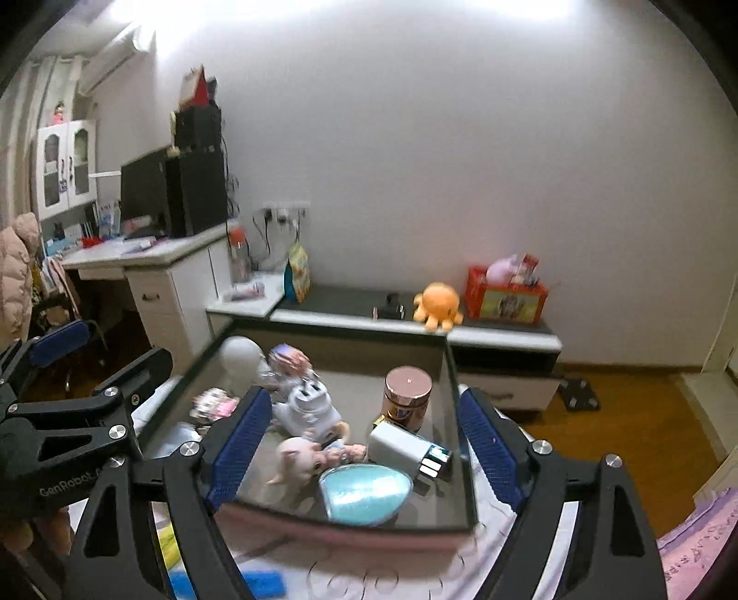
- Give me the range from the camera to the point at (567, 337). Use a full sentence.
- The distance from the camera to the point at (567, 337) comes out to 50.2 inches.
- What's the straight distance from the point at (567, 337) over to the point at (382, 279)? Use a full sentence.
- The real-world distance between the point at (567, 337) and the point at (382, 279) is approximately 42.3 inches.
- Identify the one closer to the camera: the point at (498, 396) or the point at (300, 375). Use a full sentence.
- The point at (498, 396) and the point at (300, 375) differ in depth, and the closer of them is the point at (300, 375).
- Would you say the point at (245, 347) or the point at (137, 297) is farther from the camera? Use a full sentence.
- Of the point at (245, 347) and the point at (137, 297), the more distant from the viewpoint is the point at (137, 297).
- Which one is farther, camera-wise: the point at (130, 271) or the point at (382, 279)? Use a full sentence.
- Out of the point at (130, 271) and the point at (382, 279), the one further from the camera is the point at (382, 279).
